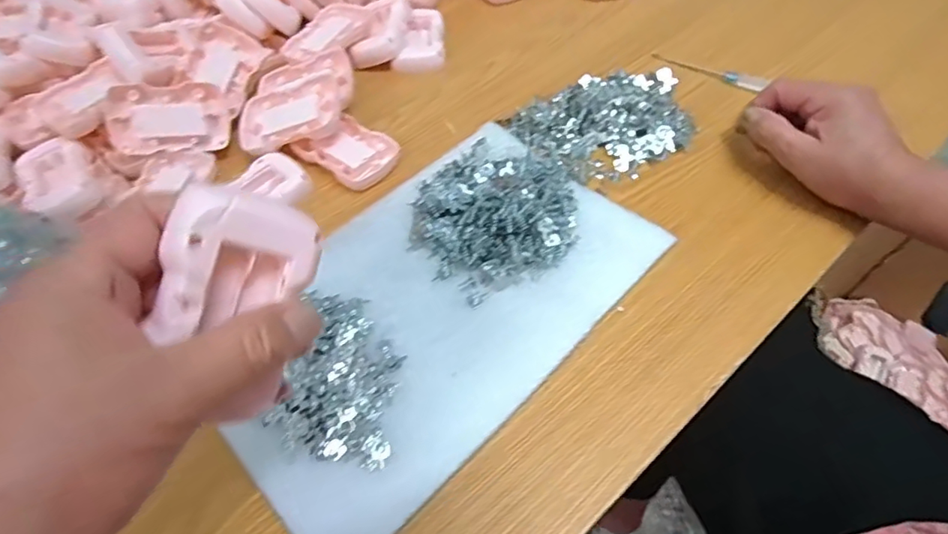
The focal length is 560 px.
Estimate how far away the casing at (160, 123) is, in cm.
45.1
